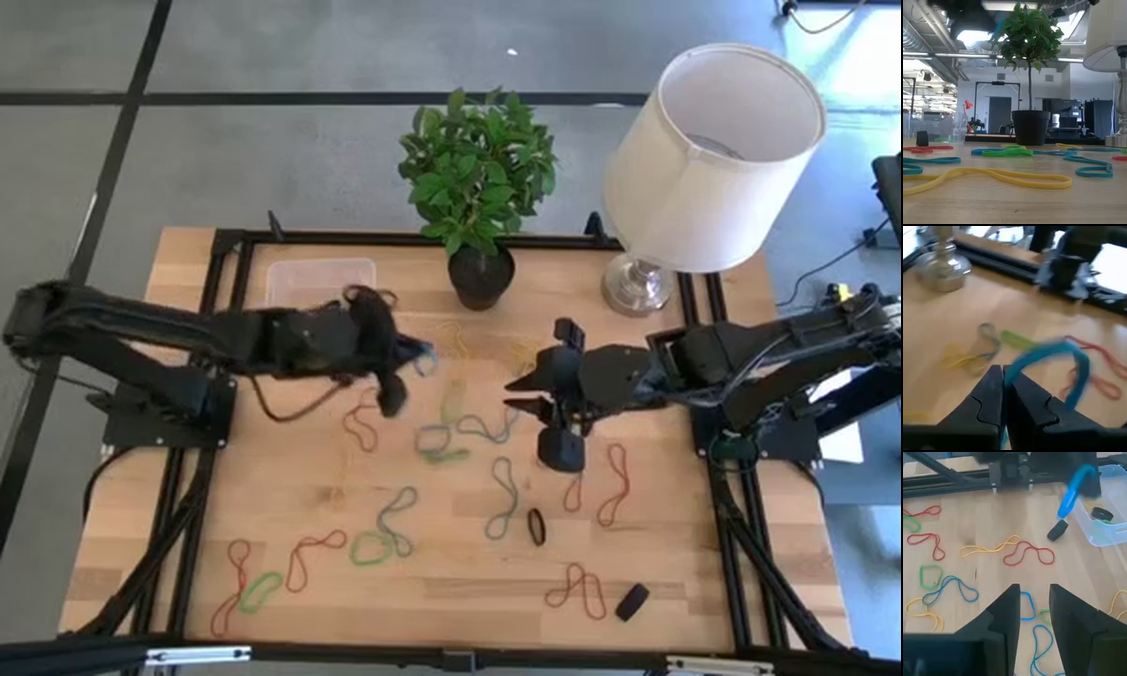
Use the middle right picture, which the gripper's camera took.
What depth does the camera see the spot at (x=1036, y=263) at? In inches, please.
27.1 in
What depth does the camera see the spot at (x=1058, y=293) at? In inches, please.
23.6 in
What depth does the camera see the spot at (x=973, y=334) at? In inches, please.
18.0 in
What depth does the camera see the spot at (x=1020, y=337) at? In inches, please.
19.0 in
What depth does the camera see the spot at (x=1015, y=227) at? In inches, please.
101.8 in
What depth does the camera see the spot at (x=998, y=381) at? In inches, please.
3.4 in
